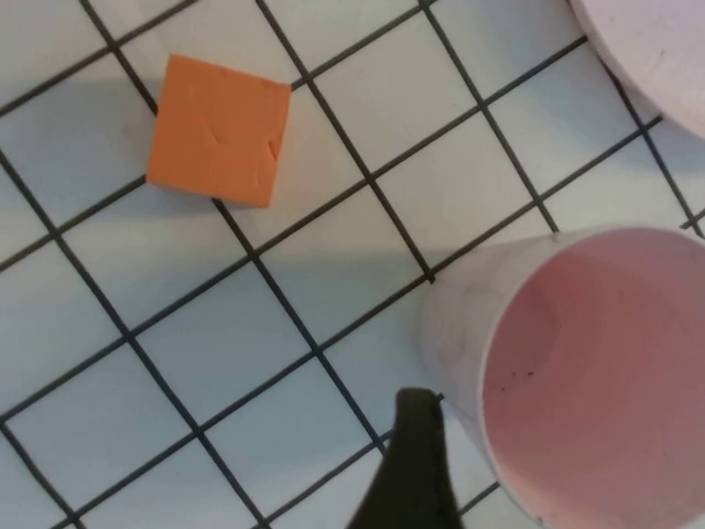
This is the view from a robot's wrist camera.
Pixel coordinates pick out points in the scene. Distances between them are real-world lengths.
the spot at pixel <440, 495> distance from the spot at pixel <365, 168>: 7.6 inches
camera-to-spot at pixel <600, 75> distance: 10.9 inches
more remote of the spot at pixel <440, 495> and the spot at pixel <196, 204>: the spot at pixel <196, 204>
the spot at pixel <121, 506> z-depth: 9.9 inches
